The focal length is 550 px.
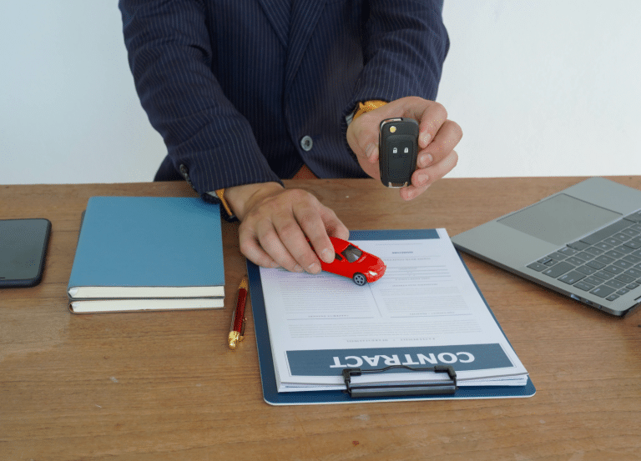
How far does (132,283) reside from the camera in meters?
0.64

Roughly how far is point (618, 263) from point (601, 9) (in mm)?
1744

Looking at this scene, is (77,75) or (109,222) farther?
(77,75)

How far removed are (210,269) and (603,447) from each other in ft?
1.51

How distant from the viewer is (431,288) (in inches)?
27.9

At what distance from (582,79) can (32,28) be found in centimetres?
205

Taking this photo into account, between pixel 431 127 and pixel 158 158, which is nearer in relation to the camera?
pixel 431 127

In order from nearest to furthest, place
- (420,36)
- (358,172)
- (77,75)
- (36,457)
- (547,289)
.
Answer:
(36,457) → (547,289) → (420,36) → (358,172) → (77,75)

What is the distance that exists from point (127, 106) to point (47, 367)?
5.13 ft

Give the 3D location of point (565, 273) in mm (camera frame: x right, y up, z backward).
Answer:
(333, -58, -742)

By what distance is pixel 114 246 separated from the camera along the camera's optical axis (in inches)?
27.6

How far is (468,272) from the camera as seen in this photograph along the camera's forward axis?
2.47 feet

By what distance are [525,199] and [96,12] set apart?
59.3 inches

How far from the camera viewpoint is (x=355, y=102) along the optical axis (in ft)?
3.08

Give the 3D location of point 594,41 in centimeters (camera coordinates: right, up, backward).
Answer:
(108, 75, -215)

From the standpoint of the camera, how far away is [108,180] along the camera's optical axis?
6.96ft

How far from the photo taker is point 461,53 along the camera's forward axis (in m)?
2.08

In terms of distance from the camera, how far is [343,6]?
3.88ft

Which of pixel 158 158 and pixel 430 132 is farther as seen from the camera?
pixel 158 158

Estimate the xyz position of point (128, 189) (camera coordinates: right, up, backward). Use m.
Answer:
(-0.33, 0.07, -0.94)

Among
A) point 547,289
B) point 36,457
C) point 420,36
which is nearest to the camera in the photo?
point 36,457

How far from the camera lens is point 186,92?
3.11 feet

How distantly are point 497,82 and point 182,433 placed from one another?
203cm
